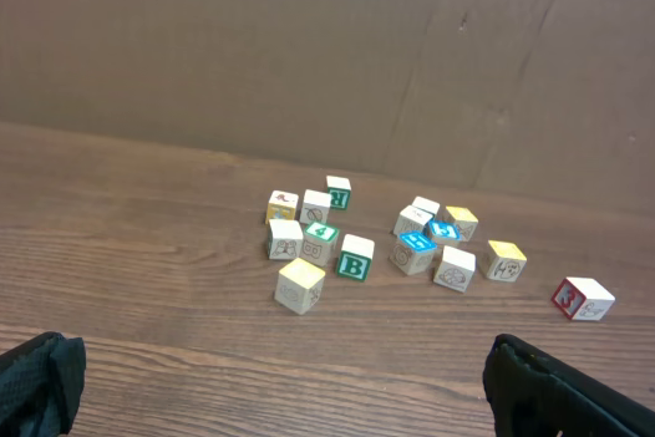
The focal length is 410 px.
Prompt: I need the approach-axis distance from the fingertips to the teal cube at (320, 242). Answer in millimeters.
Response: 271mm

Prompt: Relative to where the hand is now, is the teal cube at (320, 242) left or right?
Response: Right

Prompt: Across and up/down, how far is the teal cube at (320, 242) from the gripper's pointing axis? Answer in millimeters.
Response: Right 50mm / down 126mm

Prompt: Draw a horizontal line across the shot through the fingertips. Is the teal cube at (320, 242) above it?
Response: Yes

